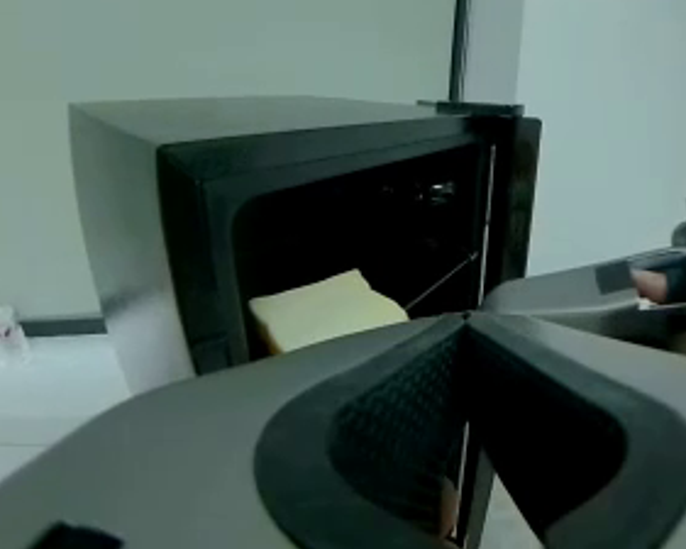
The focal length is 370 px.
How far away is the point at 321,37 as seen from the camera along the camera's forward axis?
31.01 inches

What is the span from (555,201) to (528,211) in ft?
2.272

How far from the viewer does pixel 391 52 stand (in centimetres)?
85.8

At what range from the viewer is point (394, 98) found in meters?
0.931

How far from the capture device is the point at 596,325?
5.49 inches

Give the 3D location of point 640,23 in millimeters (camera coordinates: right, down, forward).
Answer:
(972, -780, 753)

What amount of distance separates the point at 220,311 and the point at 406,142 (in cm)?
18.4

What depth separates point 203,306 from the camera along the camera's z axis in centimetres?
21.1

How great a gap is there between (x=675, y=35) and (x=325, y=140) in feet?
5.172

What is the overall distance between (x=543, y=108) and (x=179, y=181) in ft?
3.134

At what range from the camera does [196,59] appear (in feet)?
2.430

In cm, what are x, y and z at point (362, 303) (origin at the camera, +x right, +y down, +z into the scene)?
(1.6, 2.5, 33.1)

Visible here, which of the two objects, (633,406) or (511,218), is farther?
(511,218)

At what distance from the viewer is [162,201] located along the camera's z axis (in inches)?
6.93

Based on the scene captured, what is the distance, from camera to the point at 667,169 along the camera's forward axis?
1.104 metres

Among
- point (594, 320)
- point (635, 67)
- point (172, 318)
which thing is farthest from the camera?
point (635, 67)

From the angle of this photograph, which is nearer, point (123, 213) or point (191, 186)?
point (191, 186)

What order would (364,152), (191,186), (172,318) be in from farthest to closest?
(364,152) → (172,318) → (191,186)

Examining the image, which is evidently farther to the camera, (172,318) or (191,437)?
(172,318)

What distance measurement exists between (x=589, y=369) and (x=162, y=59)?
921mm

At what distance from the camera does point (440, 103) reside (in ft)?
1.342

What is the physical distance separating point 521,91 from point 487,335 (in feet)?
2.980

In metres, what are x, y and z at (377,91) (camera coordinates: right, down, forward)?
(0.073, -0.478, 0.903)
